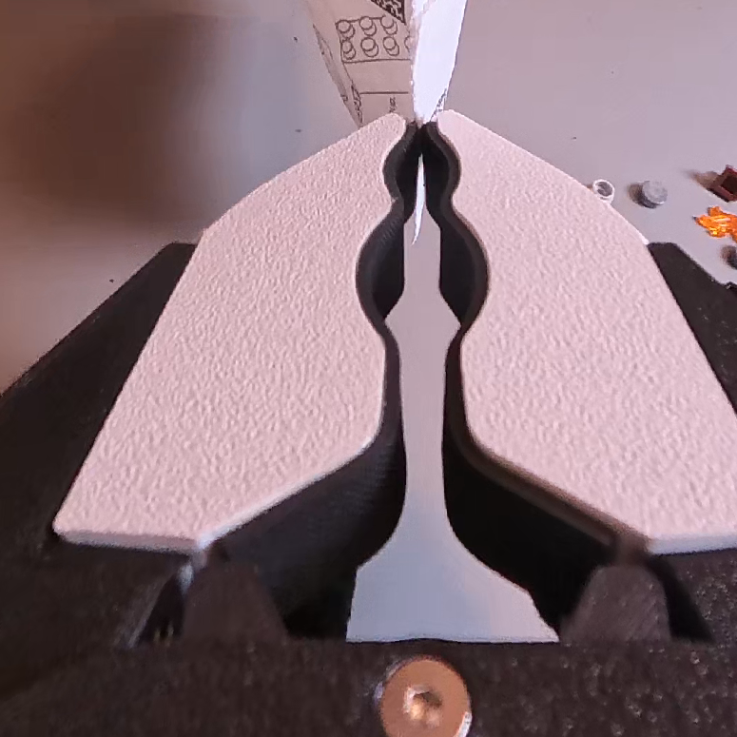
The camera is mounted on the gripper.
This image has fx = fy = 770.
A string stretched from the surface at (x=392, y=432) to the surface at (x=16, y=687) would measure 34 mm.
The camera sees the surface at (x=16, y=687) at a depth of 64 mm.
The distance separating the surface at (x=568, y=586) and the surface at (x=565, y=345) is roughly 23 mm.
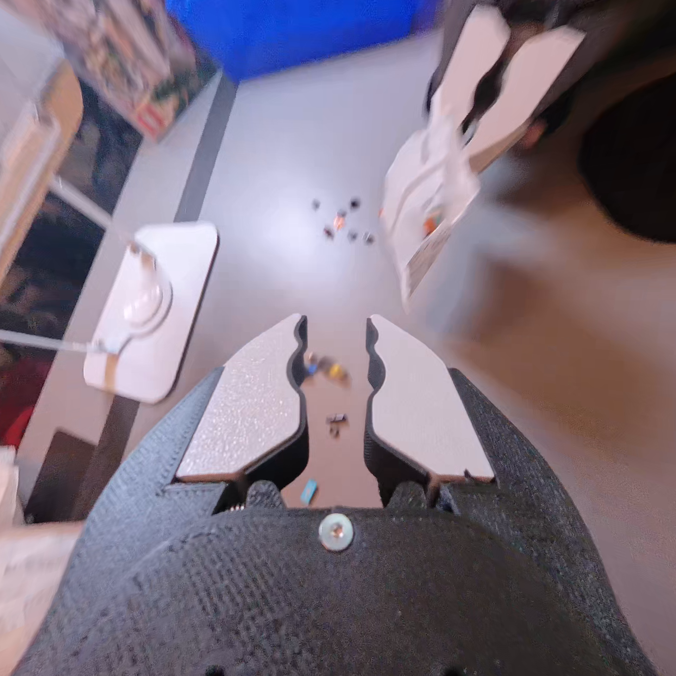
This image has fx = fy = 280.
A string stretched from the surface at (x=253, y=211) to the surface at (x=536, y=600) would measure 380 mm.
The camera sees the surface at (x=453, y=15) at a depth of 168 mm.
The distance separating the surface at (x=545, y=364) and the surface at (x=453, y=15) is roughly 226 mm.
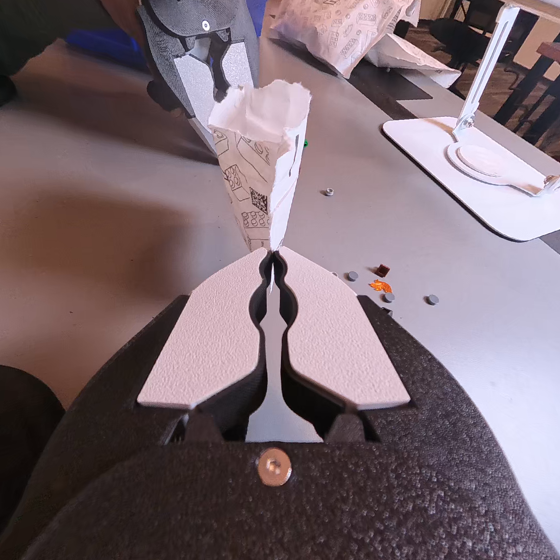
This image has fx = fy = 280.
A string stretched from the surface at (x=541, y=117) to the surface at (x=449, y=23) would measure 1051 mm.
The camera sees the surface at (x=273, y=24) at a depth of 504 mm.
The distance separating the surface at (x=273, y=24) and the surface at (x=325, y=267) is roughly 542 mm.
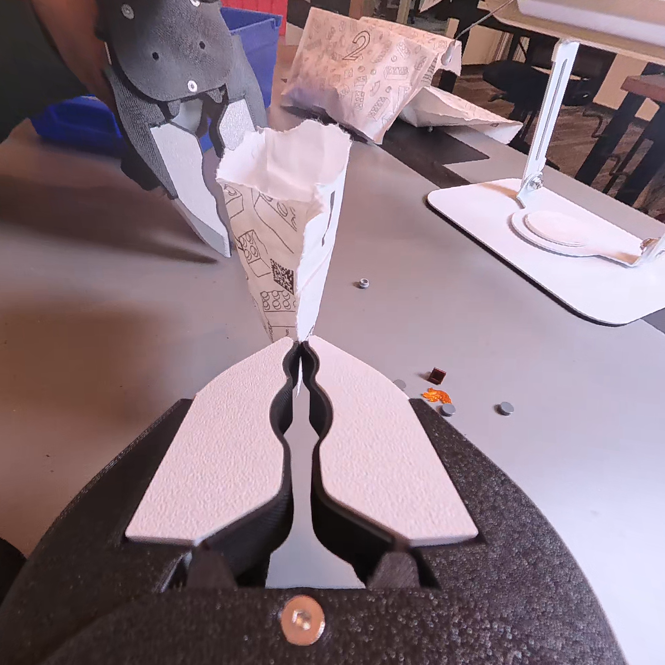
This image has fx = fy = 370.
A string stretched from the surface at (x=647, y=483) to the surface at (x=515, y=323) would measure 124 mm.
The camera sees the surface at (x=424, y=458) at a depth of 79 mm.
The distance separating the surface at (x=422, y=373) and the surface at (x=569, y=620) is roughly 186 mm.
